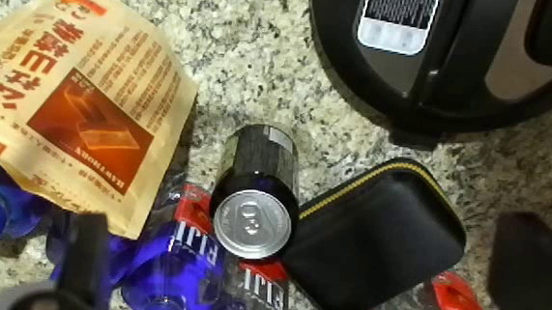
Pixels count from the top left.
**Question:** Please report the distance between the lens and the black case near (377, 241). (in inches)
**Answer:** 23.1 inches.

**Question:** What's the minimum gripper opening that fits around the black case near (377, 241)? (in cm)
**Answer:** 14.3 centimeters.

